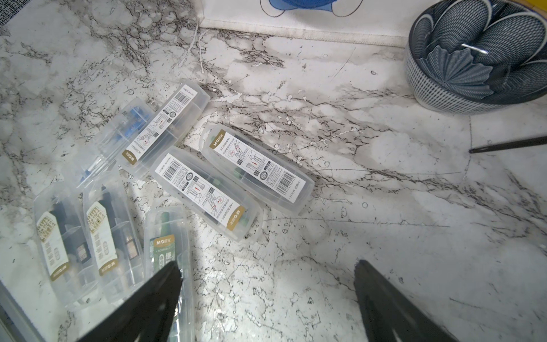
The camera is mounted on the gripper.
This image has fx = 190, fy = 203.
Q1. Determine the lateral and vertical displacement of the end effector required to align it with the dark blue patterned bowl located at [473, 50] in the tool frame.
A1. Right 216 mm / up 99 mm.

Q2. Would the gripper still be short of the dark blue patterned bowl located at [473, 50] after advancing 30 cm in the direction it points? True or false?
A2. False.

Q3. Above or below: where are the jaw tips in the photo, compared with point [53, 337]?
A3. Above.

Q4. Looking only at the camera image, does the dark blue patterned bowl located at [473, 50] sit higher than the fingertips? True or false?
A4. True.

